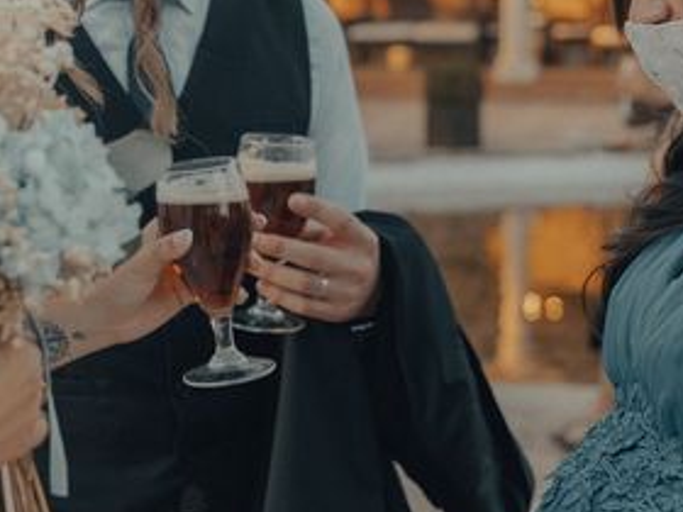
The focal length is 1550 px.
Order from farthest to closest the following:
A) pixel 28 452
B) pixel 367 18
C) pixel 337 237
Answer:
pixel 367 18
pixel 337 237
pixel 28 452

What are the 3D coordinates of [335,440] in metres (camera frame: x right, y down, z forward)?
(-0.01, 0.27, 2.30)

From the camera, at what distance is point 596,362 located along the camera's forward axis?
9304 millimetres

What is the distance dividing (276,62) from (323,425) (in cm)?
61

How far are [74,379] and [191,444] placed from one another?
205mm

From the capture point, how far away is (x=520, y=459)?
2484mm

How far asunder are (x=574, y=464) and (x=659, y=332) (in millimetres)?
280

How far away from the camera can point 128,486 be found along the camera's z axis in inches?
91.6

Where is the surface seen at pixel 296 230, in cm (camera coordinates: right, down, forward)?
(-7, -4, 229)

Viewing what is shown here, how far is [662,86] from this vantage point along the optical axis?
208cm

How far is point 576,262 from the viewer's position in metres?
12.5

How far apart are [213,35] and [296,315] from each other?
0.48 metres

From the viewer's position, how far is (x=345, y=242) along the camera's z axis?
2.29 meters

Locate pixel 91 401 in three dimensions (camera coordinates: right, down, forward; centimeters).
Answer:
(-38, 22, 235)

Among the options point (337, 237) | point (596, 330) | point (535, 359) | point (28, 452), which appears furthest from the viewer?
point (535, 359)

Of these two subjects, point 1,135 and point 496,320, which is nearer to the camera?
point 1,135

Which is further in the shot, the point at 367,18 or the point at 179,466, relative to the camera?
the point at 367,18

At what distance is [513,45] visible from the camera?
2385 centimetres

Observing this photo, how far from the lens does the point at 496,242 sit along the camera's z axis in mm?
13429

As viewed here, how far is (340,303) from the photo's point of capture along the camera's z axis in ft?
7.54

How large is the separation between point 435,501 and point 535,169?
47.4 feet

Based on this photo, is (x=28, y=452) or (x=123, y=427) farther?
(x=123, y=427)

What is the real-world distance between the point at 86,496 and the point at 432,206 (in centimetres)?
1314
